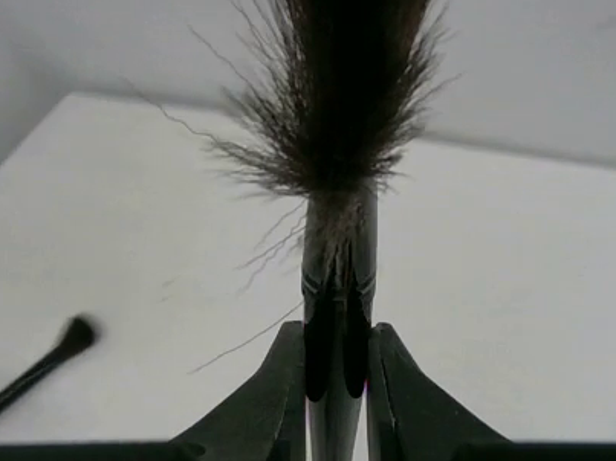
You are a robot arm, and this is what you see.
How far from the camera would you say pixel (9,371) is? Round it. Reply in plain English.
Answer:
It's 55cm away.
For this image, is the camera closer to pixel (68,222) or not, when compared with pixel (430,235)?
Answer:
No
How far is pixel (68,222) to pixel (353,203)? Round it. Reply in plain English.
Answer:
Roughly 63cm.
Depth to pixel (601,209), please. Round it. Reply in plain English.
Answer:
It's roughly 45cm from the lens.
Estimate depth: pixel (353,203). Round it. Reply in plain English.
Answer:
Around 9cm.
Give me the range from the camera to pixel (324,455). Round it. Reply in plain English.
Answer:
Maybe 13cm.
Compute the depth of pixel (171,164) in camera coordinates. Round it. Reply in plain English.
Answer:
Approximately 66cm.
